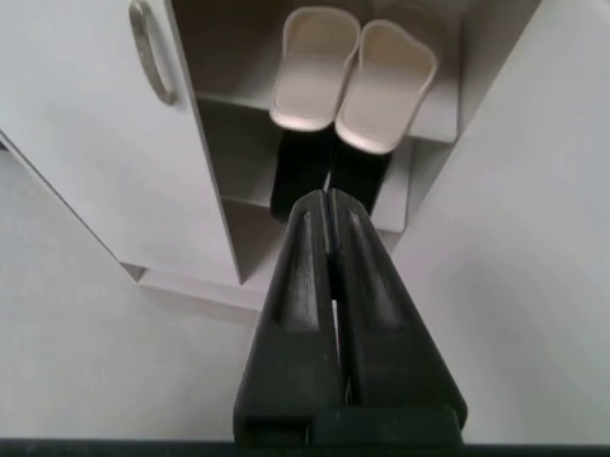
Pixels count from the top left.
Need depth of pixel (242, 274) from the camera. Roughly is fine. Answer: Approximately 839 millimeters.
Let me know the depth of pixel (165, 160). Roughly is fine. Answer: Close to 496 millimeters.
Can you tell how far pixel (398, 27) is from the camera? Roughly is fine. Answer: I'd estimate 452 millimeters.
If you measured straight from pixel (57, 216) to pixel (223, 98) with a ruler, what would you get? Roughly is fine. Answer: Just about 765 millimeters.
